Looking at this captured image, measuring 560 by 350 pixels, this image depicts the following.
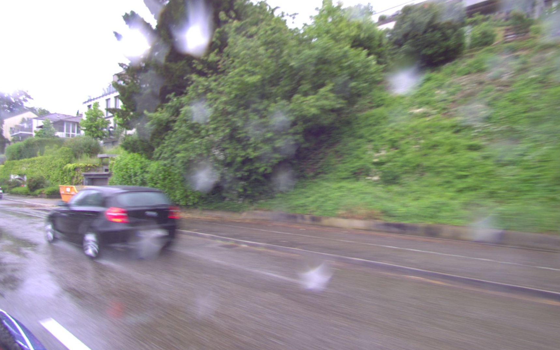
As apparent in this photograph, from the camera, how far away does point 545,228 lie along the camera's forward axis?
6751 millimetres

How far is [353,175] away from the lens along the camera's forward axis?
41.8 ft

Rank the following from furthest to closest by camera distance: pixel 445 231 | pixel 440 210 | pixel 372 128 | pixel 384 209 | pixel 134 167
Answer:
pixel 134 167
pixel 372 128
pixel 384 209
pixel 440 210
pixel 445 231

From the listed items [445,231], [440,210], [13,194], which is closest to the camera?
[445,231]

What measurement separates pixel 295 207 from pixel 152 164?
345 inches

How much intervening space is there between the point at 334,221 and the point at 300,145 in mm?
3112

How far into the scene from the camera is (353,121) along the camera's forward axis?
16470 millimetres

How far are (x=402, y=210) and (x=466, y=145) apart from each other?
14.4 feet

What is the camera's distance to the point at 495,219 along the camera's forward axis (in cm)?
741

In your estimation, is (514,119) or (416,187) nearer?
(416,187)

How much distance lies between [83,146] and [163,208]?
32.1 m

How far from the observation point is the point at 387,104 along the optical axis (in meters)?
16.3

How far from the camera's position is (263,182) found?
1274cm

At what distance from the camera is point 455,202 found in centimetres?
860

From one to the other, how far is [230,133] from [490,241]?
822 centimetres

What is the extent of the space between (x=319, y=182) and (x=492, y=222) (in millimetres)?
6595

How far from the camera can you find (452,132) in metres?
12.4

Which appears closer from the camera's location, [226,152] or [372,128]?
[226,152]

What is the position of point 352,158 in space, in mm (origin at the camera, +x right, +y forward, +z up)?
(3054, 13771, 663)

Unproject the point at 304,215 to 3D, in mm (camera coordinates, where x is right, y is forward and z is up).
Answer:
(830, 10877, -1318)

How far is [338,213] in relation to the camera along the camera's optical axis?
10.0m

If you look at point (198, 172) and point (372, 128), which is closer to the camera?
point (198, 172)

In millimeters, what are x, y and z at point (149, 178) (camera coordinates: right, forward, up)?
(-6212, 15524, -172)
